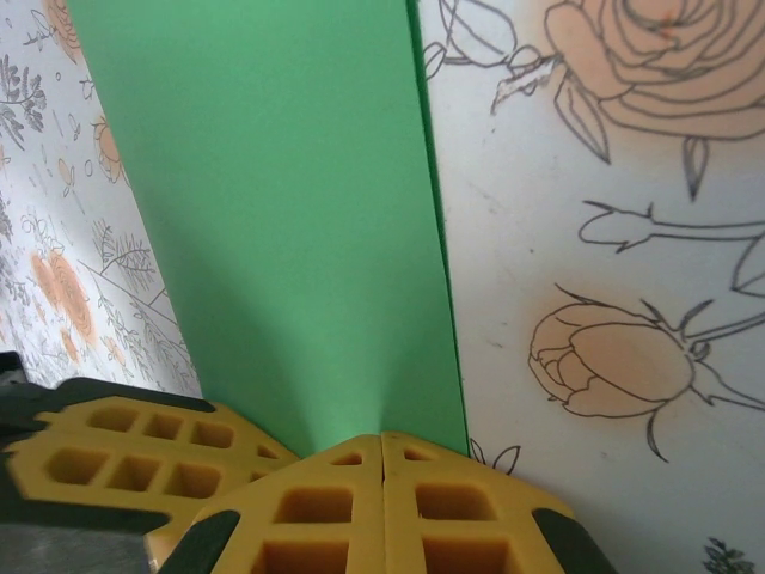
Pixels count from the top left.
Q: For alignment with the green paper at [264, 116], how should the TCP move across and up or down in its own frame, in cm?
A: Aligning the claw with the green paper at [264, 116] in the gripper frame takes 2.2 centimeters to the left and 6.2 centimeters up.
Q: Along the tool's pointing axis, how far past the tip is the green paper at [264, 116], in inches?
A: Roughly 0.7 inches.
